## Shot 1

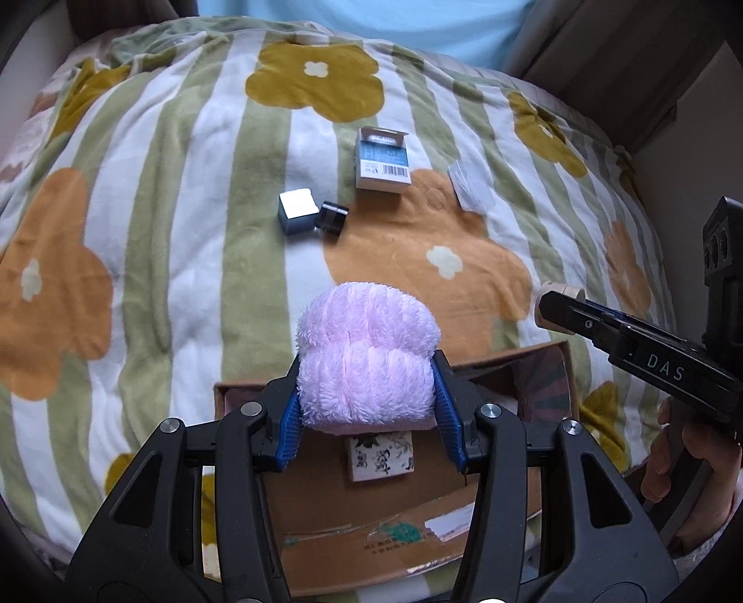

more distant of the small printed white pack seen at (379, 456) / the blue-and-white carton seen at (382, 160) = blue-and-white carton
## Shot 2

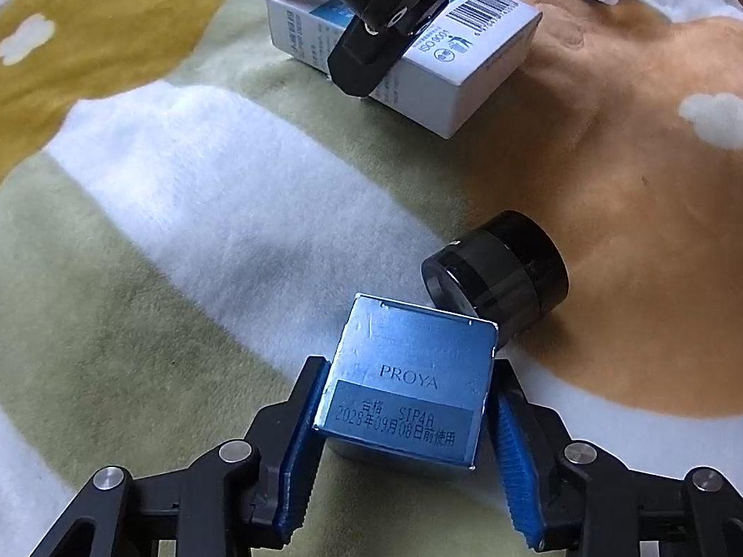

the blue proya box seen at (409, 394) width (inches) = 1.4
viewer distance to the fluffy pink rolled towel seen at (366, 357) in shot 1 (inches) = 3.7
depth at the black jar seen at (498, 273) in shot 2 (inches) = 4.6
